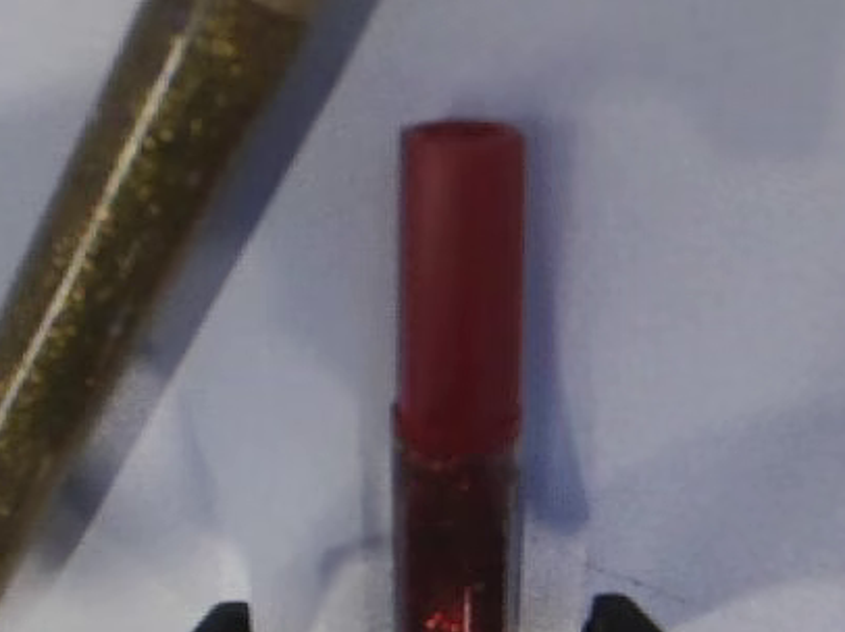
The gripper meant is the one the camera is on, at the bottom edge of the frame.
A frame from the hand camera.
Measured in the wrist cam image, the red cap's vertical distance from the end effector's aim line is 4.9 cm up.
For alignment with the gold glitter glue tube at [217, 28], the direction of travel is left.
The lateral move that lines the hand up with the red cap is 0.5 cm right.
